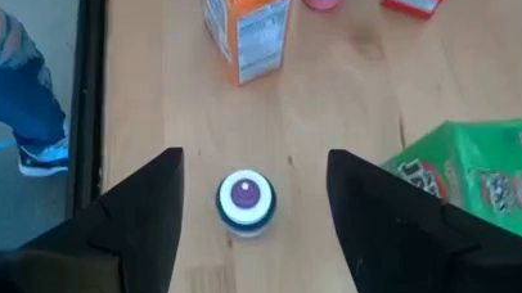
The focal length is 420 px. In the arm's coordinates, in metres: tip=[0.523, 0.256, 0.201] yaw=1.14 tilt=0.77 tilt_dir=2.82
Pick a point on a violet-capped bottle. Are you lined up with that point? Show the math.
Violet-capped bottle: at (246, 198)
Where the gripper would land if it went straight down: (266, 224)
Gap right in the picture ≈ -0.009 m
Gap up in the picture ≈ 0.010 m
Picture right, in the arm's axes = (cos(yaw), sin(yaw)) = (cos(1.14), sin(1.14)) = (0.418, 0.909)
Picture up, in the arm's axes = (-sin(yaw), cos(yaw)) = (-0.909, 0.418)
Move = gap right × picture right + gap up × picture up = -0.009 × (0.418, 0.909) + 0.010 × (-0.909, 0.418) = (-0.013, -0.004) m
New position = tip + move = (0.523, 0.256) + (-0.013, -0.004) = (0.510, 0.252) m
Distance to move = √((-0.013)² + (-0.004)²) = 0.014 m
Lined up (within 0.02 m)? 0.014 < 0.02, so yes
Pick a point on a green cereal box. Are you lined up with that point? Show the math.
Green cereal box: at (480, 188)
Where the gripper would land if it went straight down: (266, 224)
Gap right in the picture ≈ 0.096 m
Gap up in the picture ≈ 0.010 m
Picture right, in the arm's axes = (cos(yaw), sin(yaw)) = (cos(1.14), sin(1.14)) = (0.418, 0.909)
Picture up, in the arm's axes = (-sin(yaw), cos(yaw)) = (-0.909, 0.418)
Move = gap right × picture right + gap up × picture up = 0.096 × (0.418, 0.909) + 0.010 × (-0.909, 0.418) = (0.031, 0.091) m
New position = tip + move = (0.523, 0.256) + (0.031, 0.091) = (0.554, 0.347) m
Distance to move = √(0.031² + 0.091²) = 0.096 m
Lined up (within 0.02 m)? 0.096 ≥ 0.02, so no
